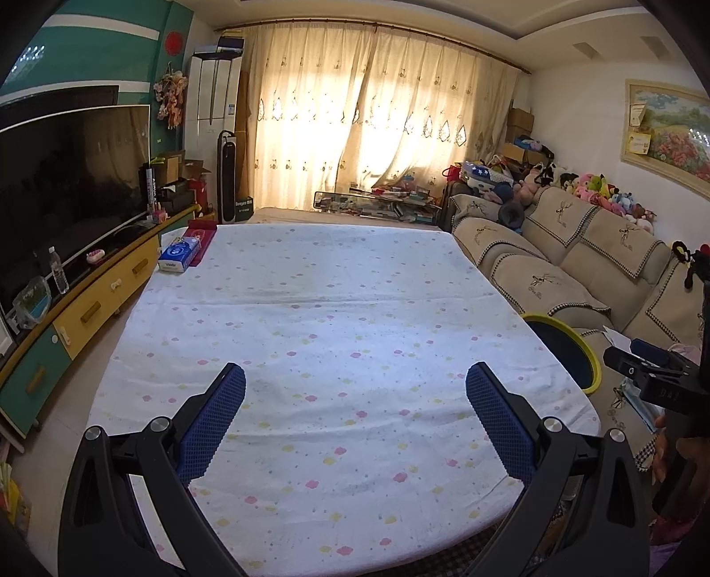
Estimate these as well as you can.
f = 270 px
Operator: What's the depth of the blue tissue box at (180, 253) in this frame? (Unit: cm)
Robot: 37.8
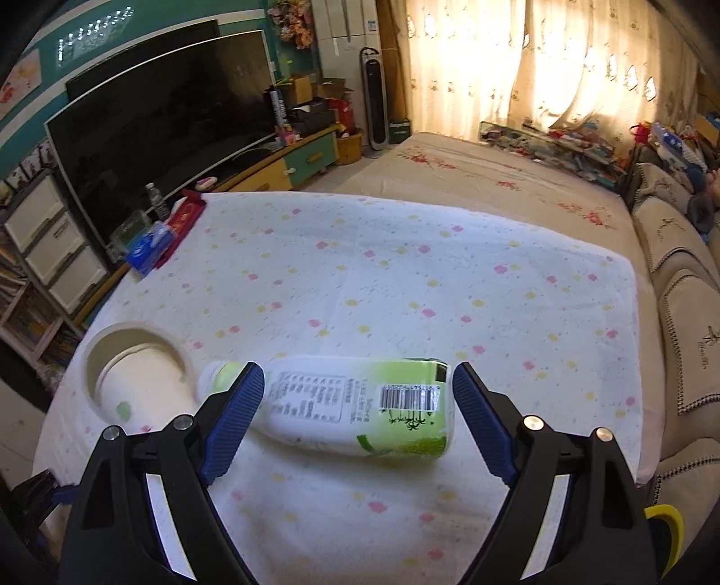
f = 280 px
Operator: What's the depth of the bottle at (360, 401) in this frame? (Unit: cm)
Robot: 12.0
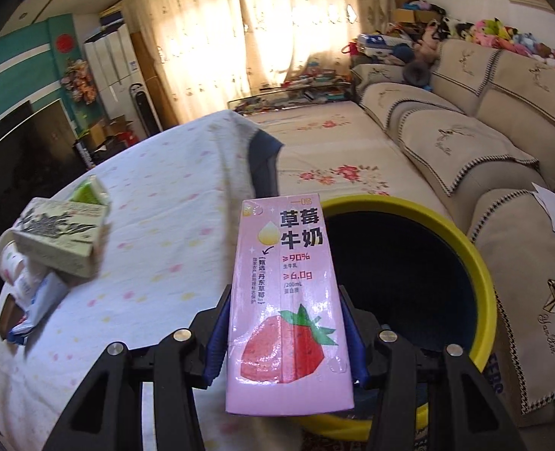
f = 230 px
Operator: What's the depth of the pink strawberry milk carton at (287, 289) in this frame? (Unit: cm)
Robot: 10.3
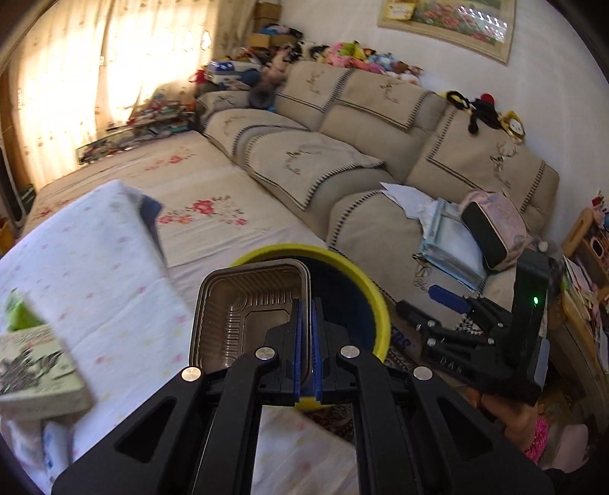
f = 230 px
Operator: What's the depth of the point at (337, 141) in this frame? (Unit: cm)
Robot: 135.3
